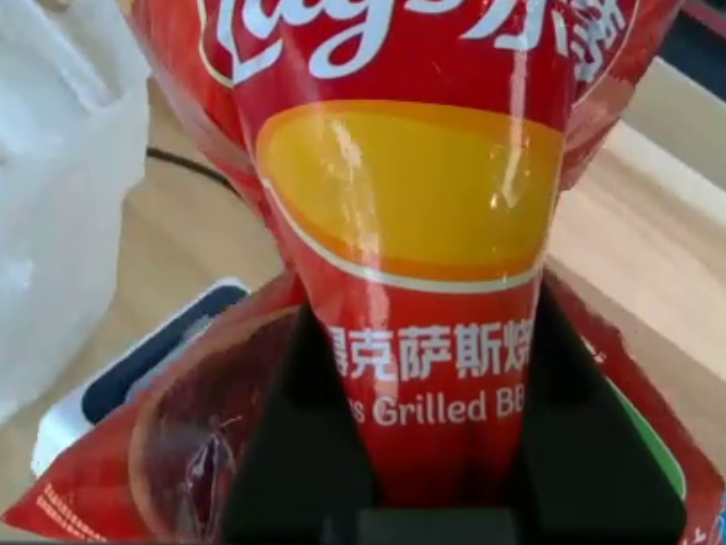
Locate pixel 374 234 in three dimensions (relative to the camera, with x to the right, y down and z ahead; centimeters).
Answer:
(0.1, -0.4, 6.3)

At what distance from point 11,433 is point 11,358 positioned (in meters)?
0.066

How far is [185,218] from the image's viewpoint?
0.378m

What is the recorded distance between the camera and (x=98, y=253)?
0.268 metres

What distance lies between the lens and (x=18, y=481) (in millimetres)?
264

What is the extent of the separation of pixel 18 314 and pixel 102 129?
3.49 inches

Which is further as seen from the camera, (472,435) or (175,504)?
(175,504)

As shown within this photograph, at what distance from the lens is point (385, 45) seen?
60mm

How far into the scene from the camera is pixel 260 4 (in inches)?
2.66

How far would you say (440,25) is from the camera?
2.36 inches

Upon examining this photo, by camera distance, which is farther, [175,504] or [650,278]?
[650,278]

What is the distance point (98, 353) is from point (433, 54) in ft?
0.951

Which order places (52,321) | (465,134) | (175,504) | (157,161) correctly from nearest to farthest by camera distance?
(465,134) → (175,504) → (52,321) → (157,161)

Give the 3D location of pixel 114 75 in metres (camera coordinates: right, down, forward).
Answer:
(-0.136, -0.108, 0.320)

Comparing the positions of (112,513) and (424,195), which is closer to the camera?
(424,195)

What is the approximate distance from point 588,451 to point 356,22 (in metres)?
0.056

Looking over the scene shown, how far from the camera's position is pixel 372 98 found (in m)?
0.060

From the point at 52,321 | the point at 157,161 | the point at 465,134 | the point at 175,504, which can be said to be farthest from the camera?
the point at 157,161

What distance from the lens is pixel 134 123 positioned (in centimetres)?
28.3

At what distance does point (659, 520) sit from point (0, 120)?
0.389 m

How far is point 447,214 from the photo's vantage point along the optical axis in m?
0.061

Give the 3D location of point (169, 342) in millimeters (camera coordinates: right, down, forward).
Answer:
(-85, 31, 260)

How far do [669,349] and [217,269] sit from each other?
383 mm
